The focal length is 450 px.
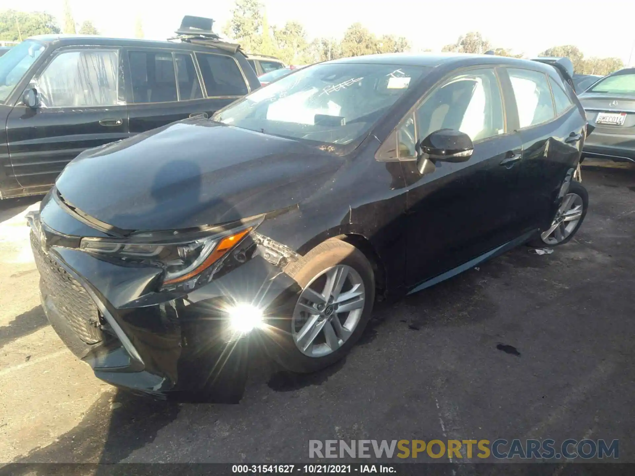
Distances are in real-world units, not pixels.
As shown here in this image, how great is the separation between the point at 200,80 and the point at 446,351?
4237mm

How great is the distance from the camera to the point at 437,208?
2.84 m

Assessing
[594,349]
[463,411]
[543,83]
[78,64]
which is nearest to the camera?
[463,411]

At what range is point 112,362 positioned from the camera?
204 cm

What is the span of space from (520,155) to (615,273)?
158cm

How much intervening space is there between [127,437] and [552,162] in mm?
3639

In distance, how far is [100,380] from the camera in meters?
2.27

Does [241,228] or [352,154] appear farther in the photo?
[352,154]

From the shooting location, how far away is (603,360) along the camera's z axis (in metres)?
2.84

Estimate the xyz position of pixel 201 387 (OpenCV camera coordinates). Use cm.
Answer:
(-53, 69, 208)

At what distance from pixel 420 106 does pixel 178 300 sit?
1.84 metres

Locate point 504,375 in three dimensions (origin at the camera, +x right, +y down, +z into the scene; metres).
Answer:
(1.10, 0.81, 2.66)

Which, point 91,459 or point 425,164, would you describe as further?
point 425,164

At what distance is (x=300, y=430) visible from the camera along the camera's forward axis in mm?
2211

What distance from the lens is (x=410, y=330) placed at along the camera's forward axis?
305 cm

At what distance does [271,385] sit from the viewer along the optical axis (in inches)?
98.2

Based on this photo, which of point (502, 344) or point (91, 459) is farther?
point (502, 344)

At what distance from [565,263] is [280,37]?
180 ft

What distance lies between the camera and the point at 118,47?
480cm

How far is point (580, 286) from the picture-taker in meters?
3.75

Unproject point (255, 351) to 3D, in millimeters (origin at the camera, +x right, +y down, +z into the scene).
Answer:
(-300, 551, 2180)

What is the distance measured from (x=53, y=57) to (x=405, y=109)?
381 centimetres

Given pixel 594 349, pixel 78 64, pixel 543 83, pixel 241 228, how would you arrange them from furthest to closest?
pixel 78 64 → pixel 543 83 → pixel 594 349 → pixel 241 228
